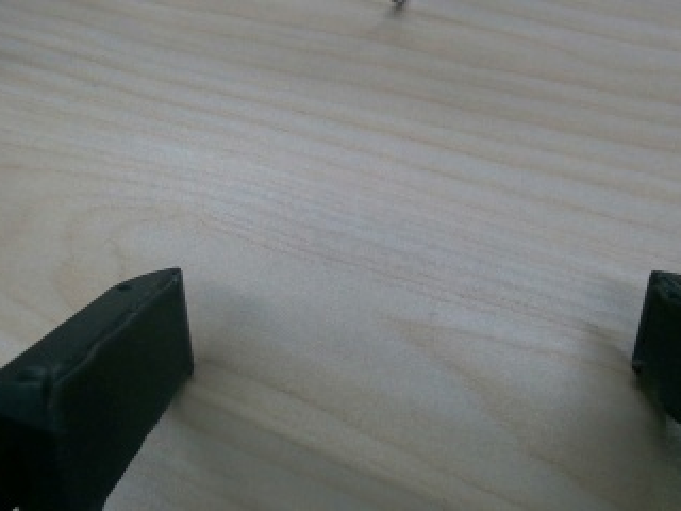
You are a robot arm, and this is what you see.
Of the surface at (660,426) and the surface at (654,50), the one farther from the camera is the surface at (654,50).
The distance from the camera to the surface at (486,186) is 11.5 cm.
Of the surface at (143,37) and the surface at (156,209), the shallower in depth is the surface at (156,209).
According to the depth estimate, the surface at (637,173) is 11.4 cm from the camera.
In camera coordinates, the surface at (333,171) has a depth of 12.0 cm.
